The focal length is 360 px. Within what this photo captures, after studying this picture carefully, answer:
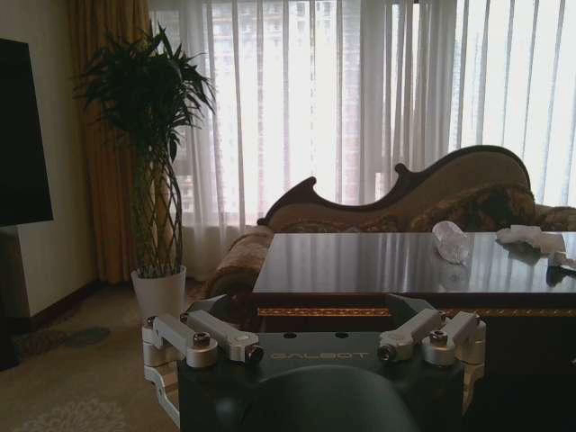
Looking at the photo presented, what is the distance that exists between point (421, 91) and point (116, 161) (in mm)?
2327

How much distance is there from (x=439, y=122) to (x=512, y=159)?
0.72 meters

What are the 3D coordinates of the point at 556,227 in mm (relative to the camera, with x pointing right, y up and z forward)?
(1320, -37, 1721)

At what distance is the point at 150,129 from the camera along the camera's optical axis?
6.501 feet

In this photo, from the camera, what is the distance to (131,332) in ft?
6.94

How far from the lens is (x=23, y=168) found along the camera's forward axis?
182.7 centimetres

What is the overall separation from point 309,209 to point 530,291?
1.63 m

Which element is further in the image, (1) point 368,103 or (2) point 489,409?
(1) point 368,103

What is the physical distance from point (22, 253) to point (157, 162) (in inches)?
37.13

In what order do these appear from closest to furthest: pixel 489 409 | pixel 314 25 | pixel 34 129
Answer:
pixel 489 409 < pixel 34 129 < pixel 314 25

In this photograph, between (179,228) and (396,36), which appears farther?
(396,36)

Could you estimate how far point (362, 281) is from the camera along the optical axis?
2.061ft

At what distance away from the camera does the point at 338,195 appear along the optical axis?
2.76m

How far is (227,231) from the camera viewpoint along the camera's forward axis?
2.84 m

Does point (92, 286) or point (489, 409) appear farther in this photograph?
point (92, 286)

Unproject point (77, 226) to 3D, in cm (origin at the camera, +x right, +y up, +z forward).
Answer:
(-152.1, -4.8, 256.0)

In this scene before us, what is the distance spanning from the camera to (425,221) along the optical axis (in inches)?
76.54

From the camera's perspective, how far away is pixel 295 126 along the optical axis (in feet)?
8.84

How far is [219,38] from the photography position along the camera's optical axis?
2.60 meters

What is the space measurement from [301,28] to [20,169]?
6.608ft

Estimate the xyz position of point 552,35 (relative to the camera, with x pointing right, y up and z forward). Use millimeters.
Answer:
(1931, 1344, 2567)

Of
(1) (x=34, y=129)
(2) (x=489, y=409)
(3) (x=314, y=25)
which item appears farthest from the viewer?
(3) (x=314, y=25)

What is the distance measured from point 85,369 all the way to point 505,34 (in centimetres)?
345.3
